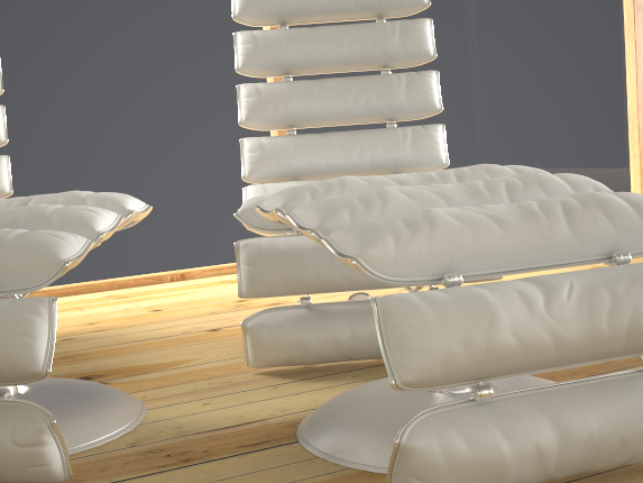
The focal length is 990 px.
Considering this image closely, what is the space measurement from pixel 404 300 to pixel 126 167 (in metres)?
2.52

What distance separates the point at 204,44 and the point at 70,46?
0.51m

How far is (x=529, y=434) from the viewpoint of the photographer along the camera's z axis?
133 cm

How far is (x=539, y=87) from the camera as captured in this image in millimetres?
4487

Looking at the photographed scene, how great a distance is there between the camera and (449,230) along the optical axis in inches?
55.4

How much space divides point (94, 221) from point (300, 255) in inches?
19.9

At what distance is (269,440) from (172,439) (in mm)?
180

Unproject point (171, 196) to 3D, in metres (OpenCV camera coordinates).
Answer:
(-0.57, -0.17, 3.73)

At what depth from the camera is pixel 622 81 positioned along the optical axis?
471 centimetres

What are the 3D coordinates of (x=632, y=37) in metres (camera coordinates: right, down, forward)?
(1.47, -0.96, 4.72)

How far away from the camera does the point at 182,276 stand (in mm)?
3752

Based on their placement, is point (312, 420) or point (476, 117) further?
point (476, 117)

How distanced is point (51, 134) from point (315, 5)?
1.21m

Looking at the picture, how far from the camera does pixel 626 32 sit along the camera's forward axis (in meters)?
4.70

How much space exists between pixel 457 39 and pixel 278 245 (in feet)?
7.99

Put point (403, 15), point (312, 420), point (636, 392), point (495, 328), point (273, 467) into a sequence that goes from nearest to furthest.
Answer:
point (495, 328) → point (636, 392) → point (273, 467) → point (312, 420) → point (403, 15)

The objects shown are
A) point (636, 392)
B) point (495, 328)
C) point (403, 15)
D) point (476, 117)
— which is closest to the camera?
point (495, 328)

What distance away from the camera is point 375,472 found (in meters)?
1.52

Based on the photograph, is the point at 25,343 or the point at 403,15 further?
the point at 403,15

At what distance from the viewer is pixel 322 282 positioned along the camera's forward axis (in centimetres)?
210

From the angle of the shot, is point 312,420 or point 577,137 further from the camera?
point 577,137

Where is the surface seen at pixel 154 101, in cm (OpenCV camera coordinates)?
(-62, -52, 368)

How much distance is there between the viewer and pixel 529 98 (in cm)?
446
